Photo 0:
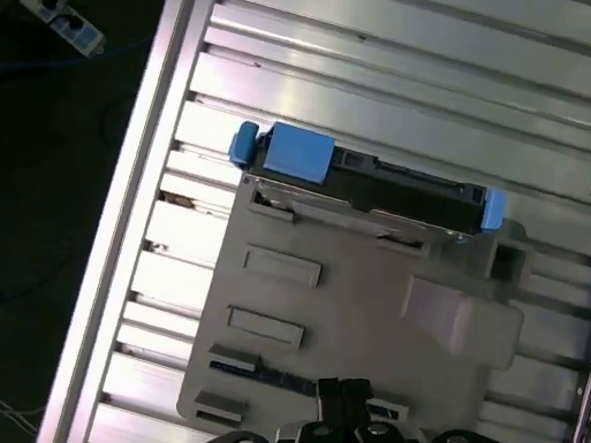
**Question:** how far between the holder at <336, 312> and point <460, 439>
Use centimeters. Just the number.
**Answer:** 22.7

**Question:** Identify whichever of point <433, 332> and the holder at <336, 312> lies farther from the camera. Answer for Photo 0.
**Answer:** holder at <336, 312>

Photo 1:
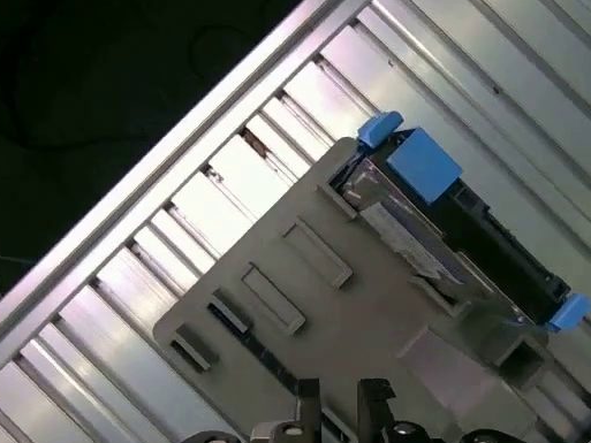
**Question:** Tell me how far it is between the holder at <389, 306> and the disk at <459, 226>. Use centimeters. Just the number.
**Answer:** 15.6

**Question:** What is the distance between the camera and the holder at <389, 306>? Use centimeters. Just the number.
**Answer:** 33.2

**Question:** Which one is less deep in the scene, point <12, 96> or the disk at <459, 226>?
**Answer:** disk at <459, 226>

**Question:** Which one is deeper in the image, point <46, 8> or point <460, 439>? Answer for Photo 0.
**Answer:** point <46, 8>

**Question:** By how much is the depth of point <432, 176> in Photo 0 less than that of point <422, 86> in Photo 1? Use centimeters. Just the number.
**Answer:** 15.5

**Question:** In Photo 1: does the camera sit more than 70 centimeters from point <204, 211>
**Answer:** Nope

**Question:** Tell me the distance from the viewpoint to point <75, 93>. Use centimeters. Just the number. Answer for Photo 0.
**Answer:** 120.2

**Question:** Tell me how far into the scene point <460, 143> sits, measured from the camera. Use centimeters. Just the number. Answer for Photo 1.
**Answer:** 34.5

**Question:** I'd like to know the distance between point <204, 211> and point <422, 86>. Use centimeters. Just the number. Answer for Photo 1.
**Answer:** 19.2

